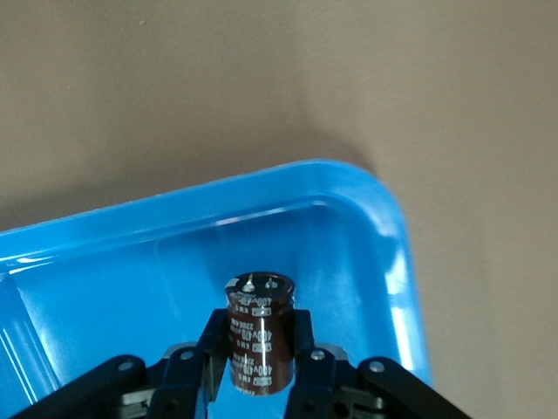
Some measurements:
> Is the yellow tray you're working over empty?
The tray is blue, not yellow, and there is a brown cylinder in view over it.
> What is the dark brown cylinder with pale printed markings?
It looks like an electrolytic capacitor.
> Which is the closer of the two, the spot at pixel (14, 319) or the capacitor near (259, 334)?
The capacitor near (259, 334).
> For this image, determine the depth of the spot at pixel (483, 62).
5.9 inches.
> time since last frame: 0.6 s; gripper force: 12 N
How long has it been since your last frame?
0.6 s
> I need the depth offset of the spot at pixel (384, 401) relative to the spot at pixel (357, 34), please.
-2.1 inches.
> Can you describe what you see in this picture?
A black two-fingered gripper has its tips on either side of a brown cylindrical component with pale printing, above a shiny blue plastic tray on a beige surface.
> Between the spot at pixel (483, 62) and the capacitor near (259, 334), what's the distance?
6.0 inches.
